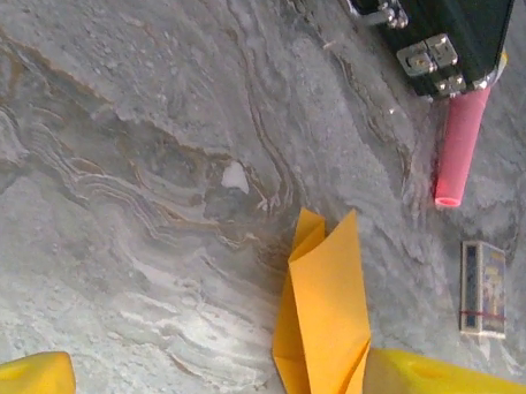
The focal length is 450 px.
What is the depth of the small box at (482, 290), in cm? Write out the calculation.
Physical size ≈ 8.9 cm
Endpoints: (482, 242), (482, 335)
Apparent size = 335 − 242 = 93 px
Distance from the camera = focal length × physical size / apparent size = 450 × 8.9 / 93 = 43.1 cm
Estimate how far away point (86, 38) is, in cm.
22.5
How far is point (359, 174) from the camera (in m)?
0.354
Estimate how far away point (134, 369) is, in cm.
22.4
